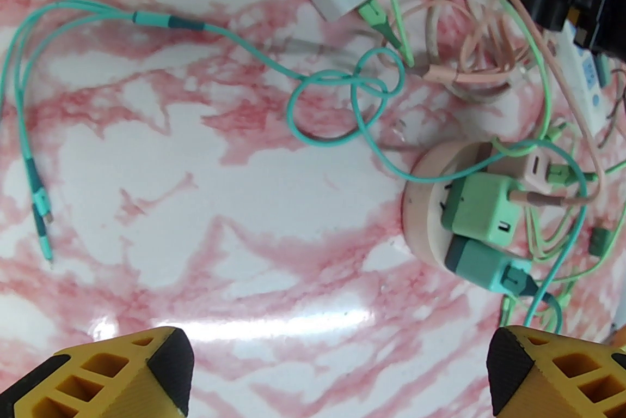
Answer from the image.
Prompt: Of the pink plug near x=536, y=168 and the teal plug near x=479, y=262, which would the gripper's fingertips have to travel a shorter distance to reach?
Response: teal plug

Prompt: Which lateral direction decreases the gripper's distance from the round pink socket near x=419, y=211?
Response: right

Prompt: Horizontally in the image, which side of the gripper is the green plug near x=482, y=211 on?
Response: right

